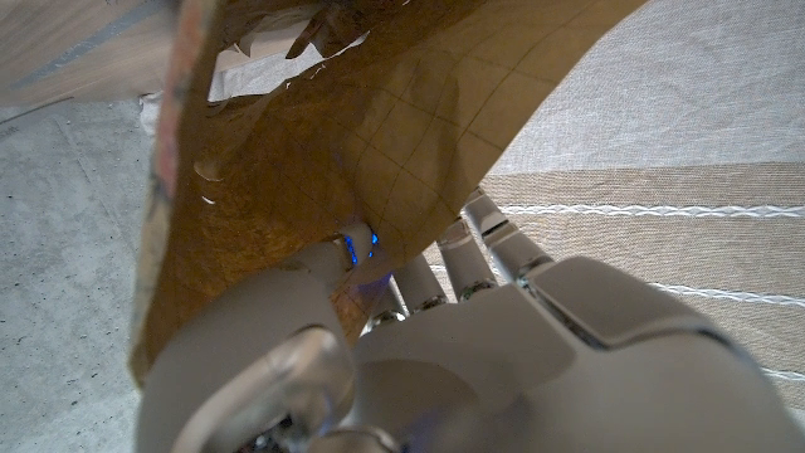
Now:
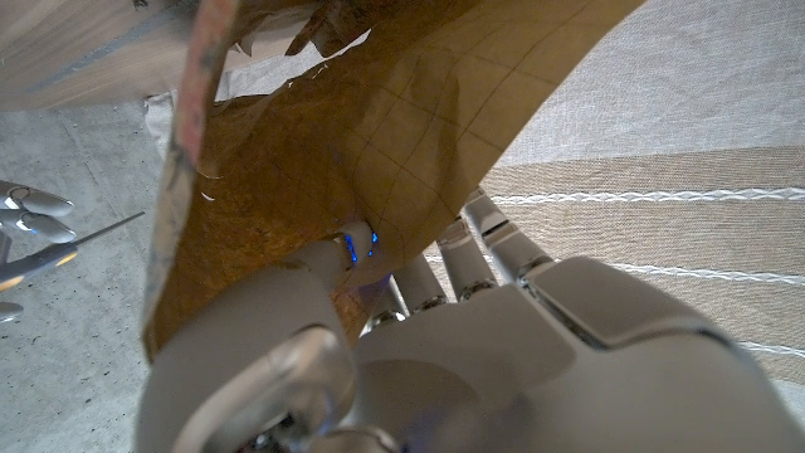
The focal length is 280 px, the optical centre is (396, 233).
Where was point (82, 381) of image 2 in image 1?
[68, 383]
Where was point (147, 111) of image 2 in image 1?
[143, 109]
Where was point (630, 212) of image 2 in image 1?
[634, 226]
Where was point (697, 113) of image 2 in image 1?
[708, 124]
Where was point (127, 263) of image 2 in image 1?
[119, 263]
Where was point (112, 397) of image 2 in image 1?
[99, 399]
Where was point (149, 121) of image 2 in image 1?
[144, 119]
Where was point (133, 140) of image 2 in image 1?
[128, 138]
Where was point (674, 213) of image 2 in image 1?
[681, 229]
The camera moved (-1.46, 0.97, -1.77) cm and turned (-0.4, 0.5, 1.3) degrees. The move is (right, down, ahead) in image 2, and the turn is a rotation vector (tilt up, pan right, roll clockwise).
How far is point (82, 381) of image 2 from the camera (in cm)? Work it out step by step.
Same point in image 1: (68, 383)
Lens distortion: small, but non-square pixels can throw off triangulation
Depth ≈ 66.7 cm
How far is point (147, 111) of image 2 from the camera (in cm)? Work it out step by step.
Same point in image 1: (143, 109)
Lens distortion: small, but non-square pixels can throw off triangulation
Depth ≈ 73.9 cm
